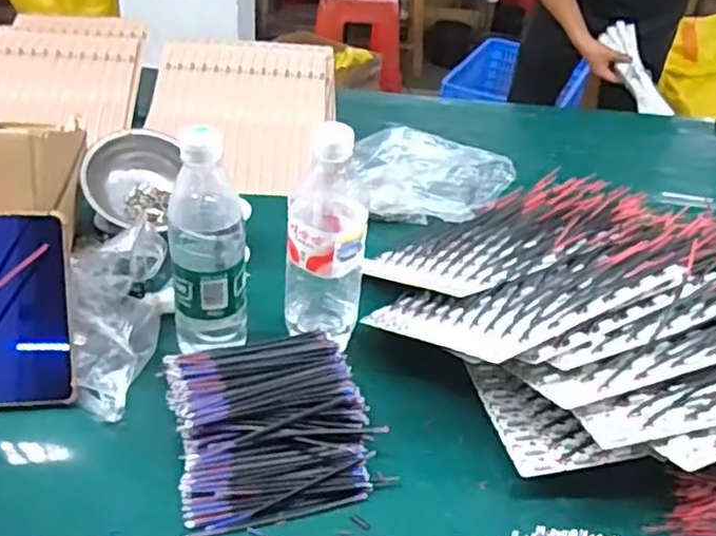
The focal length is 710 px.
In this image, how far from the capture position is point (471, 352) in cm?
57.2

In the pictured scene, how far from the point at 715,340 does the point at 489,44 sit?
6.894ft

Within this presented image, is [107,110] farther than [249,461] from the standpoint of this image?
Yes

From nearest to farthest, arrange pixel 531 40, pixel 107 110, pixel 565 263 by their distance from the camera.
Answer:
pixel 565 263 < pixel 107 110 < pixel 531 40

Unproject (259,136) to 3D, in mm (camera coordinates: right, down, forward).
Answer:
(-135, -179, 980)

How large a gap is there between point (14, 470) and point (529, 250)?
0.52 meters

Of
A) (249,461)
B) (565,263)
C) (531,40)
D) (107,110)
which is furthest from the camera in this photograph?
(531,40)

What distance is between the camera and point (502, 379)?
2.185 feet

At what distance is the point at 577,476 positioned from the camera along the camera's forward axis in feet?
1.87

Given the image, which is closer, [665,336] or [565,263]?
[665,336]

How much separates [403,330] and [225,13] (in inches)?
66.52

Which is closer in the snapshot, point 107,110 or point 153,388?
point 153,388

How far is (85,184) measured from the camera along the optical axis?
0.73 metres

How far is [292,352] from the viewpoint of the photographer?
0.61m

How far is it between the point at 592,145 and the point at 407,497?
0.90 metres

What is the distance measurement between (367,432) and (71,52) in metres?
0.76

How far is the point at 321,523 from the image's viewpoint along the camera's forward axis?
1.750 ft

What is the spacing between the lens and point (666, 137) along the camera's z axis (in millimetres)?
1255

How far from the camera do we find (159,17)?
6.799ft

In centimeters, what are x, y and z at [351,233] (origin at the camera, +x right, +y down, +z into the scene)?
(-0.6, -2.9, 60.6)

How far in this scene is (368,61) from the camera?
7.514ft

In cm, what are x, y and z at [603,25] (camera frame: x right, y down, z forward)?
(56.6, -55.6, 166.6)

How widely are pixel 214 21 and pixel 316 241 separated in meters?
1.68
